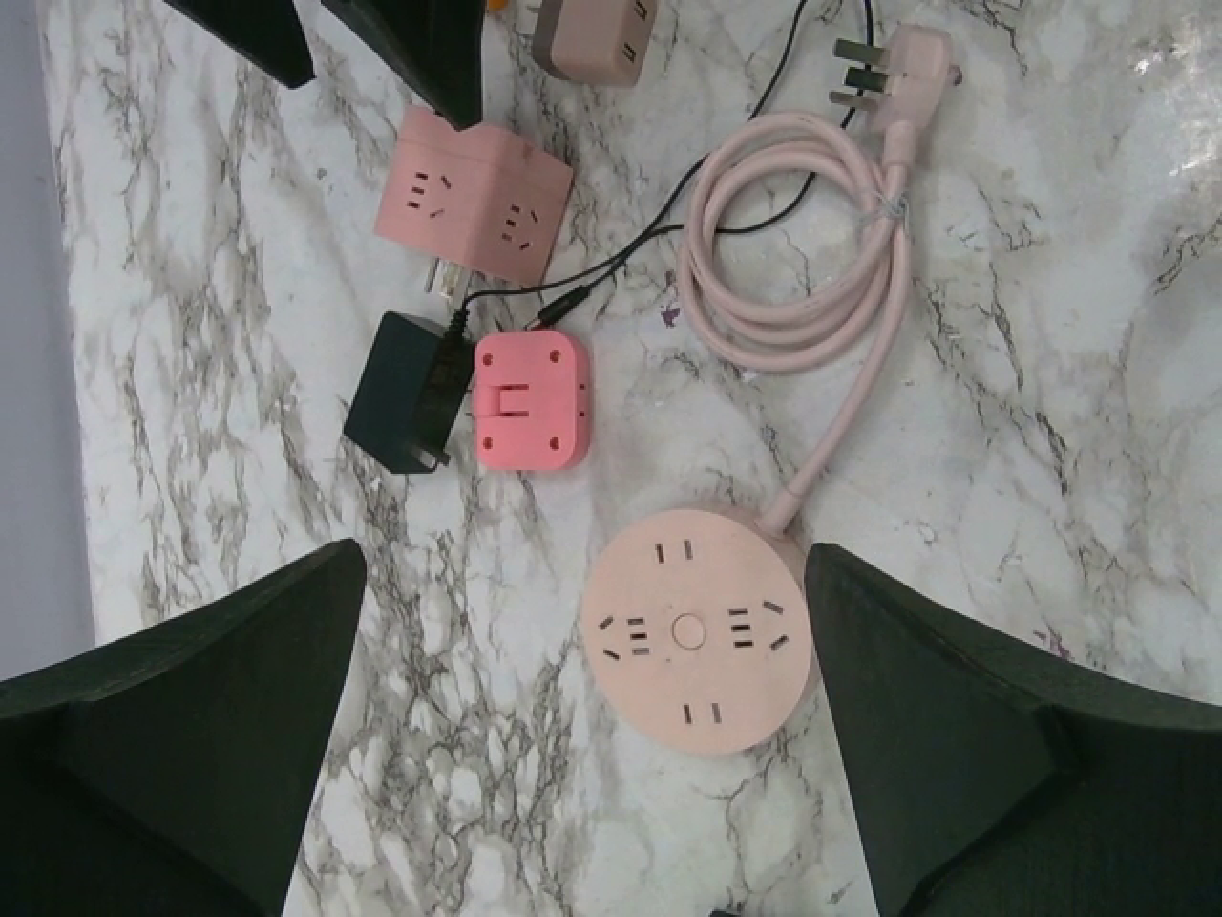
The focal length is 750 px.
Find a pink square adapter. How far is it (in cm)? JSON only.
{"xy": [531, 373], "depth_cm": 34.9}
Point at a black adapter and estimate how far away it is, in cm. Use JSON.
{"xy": [417, 373], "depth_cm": 36.4}
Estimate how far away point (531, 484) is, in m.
0.372
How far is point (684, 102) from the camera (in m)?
0.329
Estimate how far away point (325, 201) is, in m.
0.435
